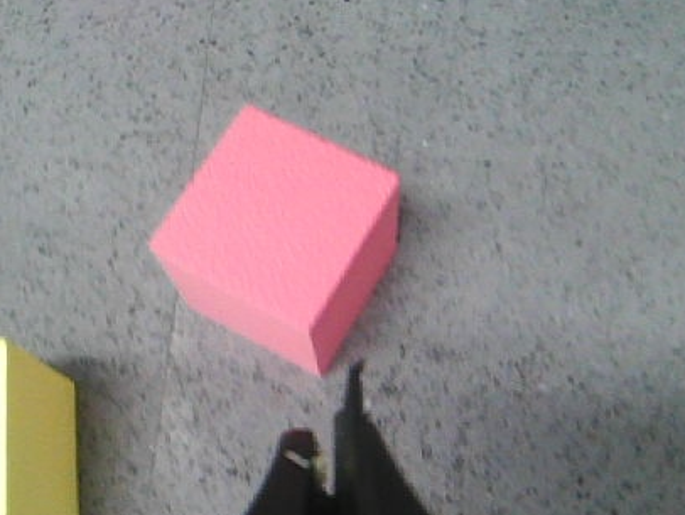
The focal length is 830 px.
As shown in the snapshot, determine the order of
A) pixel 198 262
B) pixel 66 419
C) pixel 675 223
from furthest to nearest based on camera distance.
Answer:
1. pixel 675 223
2. pixel 66 419
3. pixel 198 262

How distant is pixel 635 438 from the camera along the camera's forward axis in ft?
0.972

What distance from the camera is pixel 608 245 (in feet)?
1.063

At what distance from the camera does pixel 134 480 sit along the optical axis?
295 mm

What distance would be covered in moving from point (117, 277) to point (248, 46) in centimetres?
11.8

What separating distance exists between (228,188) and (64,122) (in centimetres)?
12.2

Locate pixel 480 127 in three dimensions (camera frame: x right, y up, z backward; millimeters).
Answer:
(57, 54, -345)

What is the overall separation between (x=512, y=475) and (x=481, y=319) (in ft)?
0.188

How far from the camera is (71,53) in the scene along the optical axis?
14.39 inches

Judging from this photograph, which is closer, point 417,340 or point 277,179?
point 277,179

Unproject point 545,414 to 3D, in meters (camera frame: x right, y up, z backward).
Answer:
(0.073, -0.056, -0.300)

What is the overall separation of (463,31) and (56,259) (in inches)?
7.73

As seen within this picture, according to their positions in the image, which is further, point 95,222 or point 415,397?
point 95,222

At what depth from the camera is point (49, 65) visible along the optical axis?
14.32 inches

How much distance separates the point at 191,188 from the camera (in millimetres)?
270

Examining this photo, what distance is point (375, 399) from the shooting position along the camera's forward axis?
0.304 meters

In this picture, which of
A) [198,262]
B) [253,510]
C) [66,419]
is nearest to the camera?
[253,510]

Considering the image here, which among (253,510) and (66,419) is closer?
(253,510)

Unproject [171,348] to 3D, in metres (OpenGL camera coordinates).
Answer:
(-0.065, -0.035, -0.313)

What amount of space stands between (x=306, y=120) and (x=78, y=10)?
120 mm

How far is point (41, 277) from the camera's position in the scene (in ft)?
1.067

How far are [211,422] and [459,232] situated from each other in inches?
4.73

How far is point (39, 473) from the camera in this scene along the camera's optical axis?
262 millimetres
